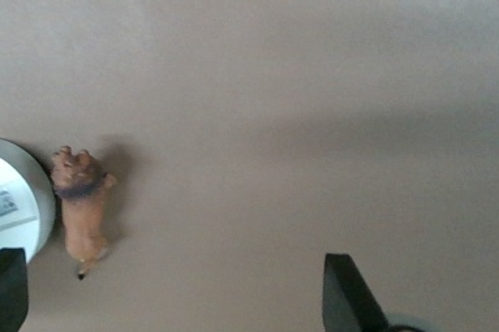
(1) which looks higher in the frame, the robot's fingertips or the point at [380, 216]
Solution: The point at [380, 216].
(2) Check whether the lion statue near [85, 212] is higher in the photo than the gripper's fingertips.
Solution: Yes.
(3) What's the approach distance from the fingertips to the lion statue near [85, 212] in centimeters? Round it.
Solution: 20 centimeters.
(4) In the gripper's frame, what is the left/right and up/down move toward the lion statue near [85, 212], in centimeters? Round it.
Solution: 8 centimeters to the left, then 4 centimeters down.
